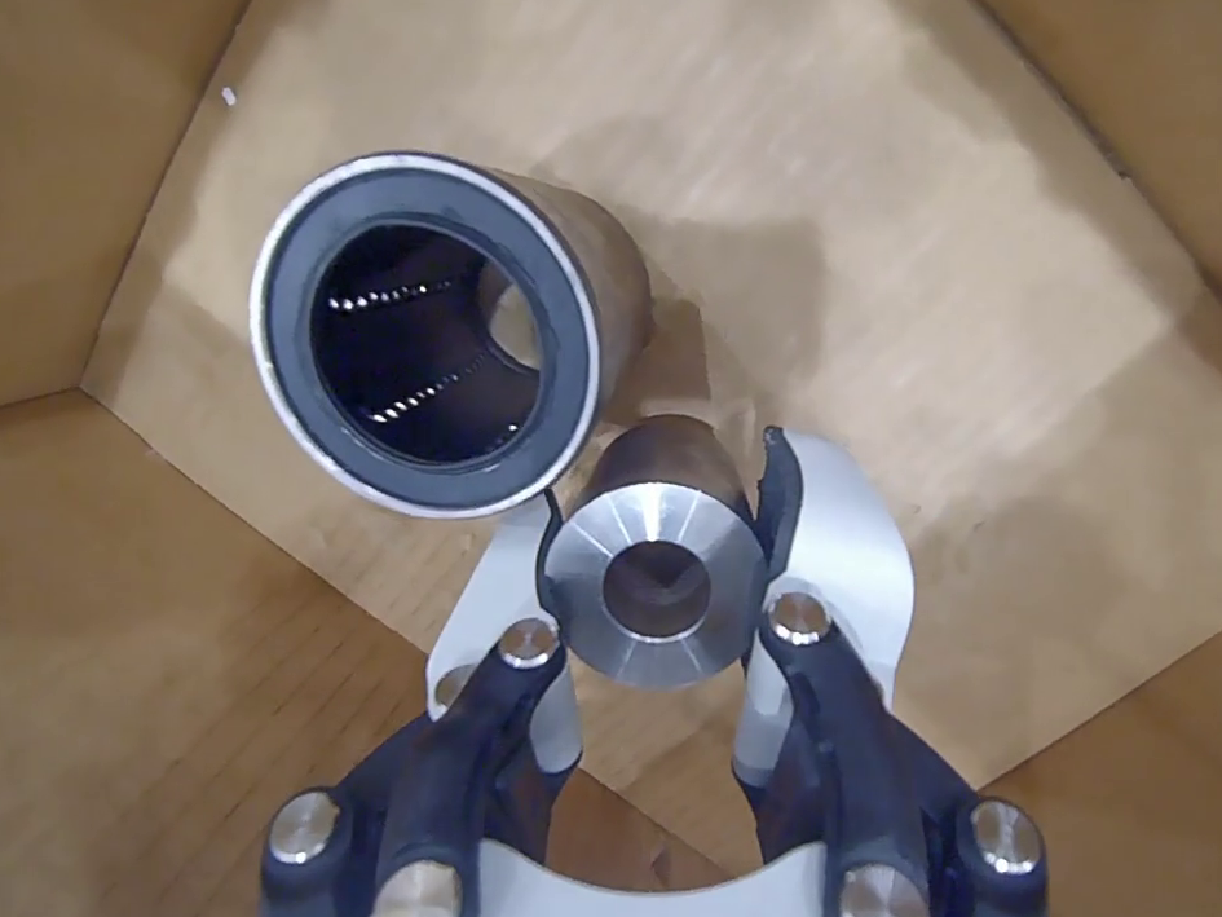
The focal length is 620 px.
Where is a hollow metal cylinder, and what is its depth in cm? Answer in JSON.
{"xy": [449, 322], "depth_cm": 13.0}
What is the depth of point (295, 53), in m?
0.13
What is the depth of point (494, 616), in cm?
9.3
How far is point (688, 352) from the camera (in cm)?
14.8
